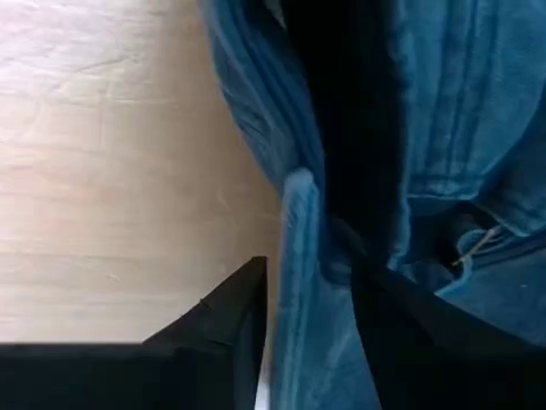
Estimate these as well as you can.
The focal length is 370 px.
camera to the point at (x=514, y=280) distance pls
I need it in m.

Approximately 0.154 m.

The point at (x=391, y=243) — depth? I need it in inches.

Approximately 4.7 in.

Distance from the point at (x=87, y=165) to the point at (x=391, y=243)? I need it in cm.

Approximately 9.9 cm.

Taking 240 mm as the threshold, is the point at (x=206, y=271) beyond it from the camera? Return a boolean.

False

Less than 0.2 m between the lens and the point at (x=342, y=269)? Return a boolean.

True

